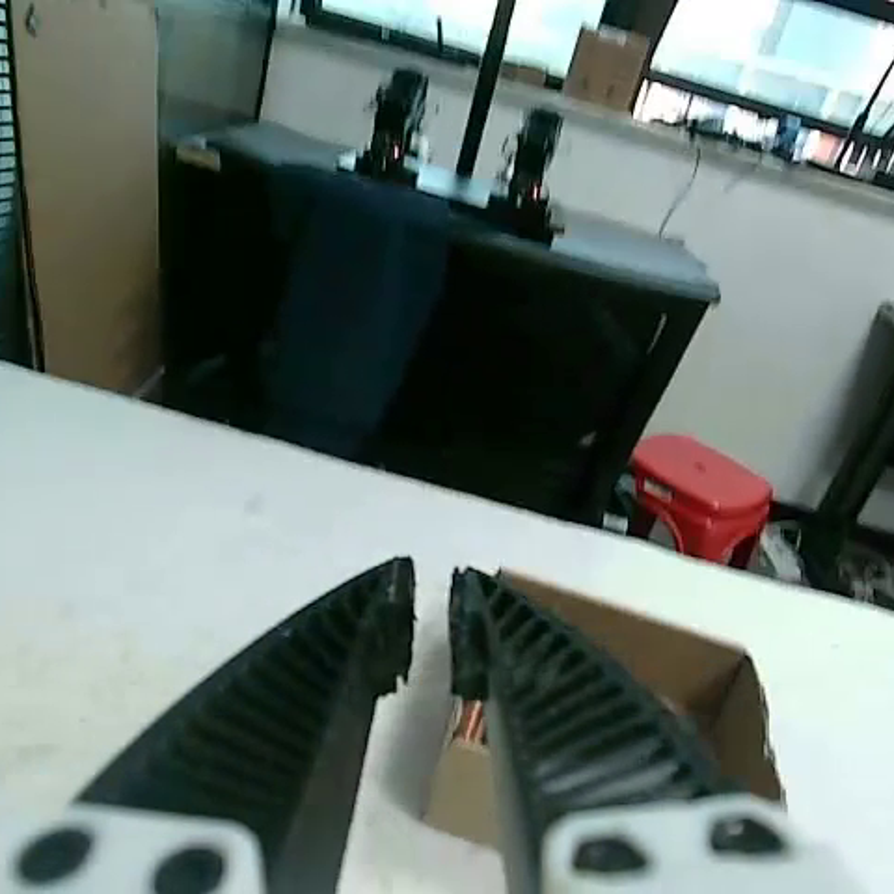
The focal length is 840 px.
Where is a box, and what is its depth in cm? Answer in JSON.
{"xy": [608, 69], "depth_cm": 196.1}
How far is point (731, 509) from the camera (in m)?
1.62
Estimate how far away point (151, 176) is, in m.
1.61
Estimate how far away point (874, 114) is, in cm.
199.9
